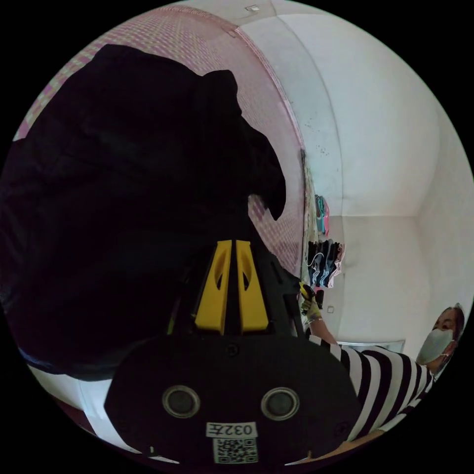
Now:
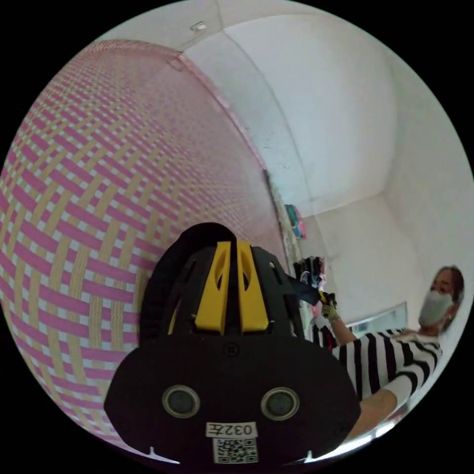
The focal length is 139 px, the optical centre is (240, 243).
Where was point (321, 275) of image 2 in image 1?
[337, 262]
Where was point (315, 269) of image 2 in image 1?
[331, 254]
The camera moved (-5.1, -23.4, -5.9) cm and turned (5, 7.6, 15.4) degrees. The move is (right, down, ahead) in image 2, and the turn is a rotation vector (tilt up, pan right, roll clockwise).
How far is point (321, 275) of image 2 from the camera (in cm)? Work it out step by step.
Match in image 1: (337, 262)
Lens distortion: too large to triangulate
Depth by eye ~ 108.5 cm
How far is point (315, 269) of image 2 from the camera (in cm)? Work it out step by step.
Match in image 1: (331, 254)
Lens distortion: too large to triangulate
Depth by eye ~ 111.7 cm
